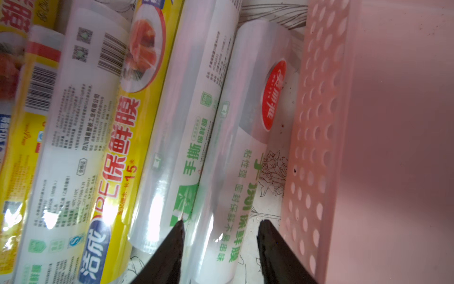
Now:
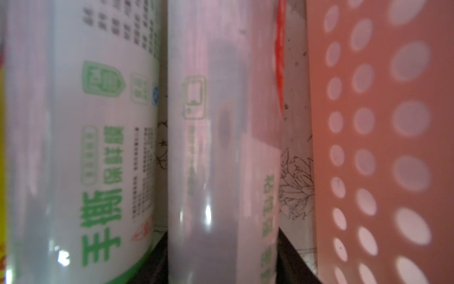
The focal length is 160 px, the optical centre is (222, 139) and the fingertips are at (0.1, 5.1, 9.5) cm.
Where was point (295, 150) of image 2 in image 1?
[283, 153]
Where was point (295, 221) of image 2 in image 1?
[276, 197]
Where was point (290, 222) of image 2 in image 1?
[274, 197]
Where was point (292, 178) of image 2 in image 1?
[279, 169]
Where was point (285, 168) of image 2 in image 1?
[276, 162]
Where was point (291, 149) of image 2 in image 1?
[281, 152]
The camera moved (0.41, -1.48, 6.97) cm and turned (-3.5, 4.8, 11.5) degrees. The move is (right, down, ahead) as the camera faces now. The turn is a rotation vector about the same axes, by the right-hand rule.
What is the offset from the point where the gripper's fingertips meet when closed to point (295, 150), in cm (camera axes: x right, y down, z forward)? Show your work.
Match in image 1: (283, 153)
Lens distortion: small
With the camera's turn undone = (283, 153) rotated by (3.5, -4.8, -11.5) degrees = (269, 132)
Shift in x = 269 - 295 = -26 px
Pixels from centre = 269 - 222 = 47 px
Depth = (focal length · move right - pixels from centre · move ahead) / shift = (160 · 0.41 - 47 · 6.97) / (-26) = (65.6 - 327.59) / (-26) = -261.99 / (-26) = 10.1 cm
Right of the camera = (x - centre x) · depth / focal length = (295 - 222) · 10.1 / 160 = 4.6 cm
Down from the camera = (y - centre y) · depth / focal length = (150 - 139) · 10.1 / 160 = 0.7 cm
Offset = (right, down, depth) - fingertips = (4.6, 0.7, 10.1) - (0.1, 5.1, 9.5) = (4.5, -4.4, 0.6) cm
Between the fingers? no
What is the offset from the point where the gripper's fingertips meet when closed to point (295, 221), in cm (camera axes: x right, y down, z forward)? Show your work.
Match in image 1: (276, 197)
Lens distortion: small
With the camera's turn undone = (276, 197) rotated by (3.5, -4.8, -11.5) degrees = (270, 175)
Shift in y = 175 - 221 = -46 px
Pixels from centre = 175 - 139 = 36 px
Depth = (focal length · move down - pixels from centre · move ahead) / shift = (160 · (-1.48) - 36 · 6.97) / (-46) = (-236.8 - 250.92) / (-46) = -487.72 / (-46) = 10.6 cm
Right of the camera ≈ 4.8 cm
Down from the camera ≈ 5.1 cm
Offset = (right, down, depth) - fingertips = (4.8, 5.1, 10.6) - (0.1, 5.1, 9.5) = (4.7, 0.0, 1.1) cm
Between the fingers? maybe
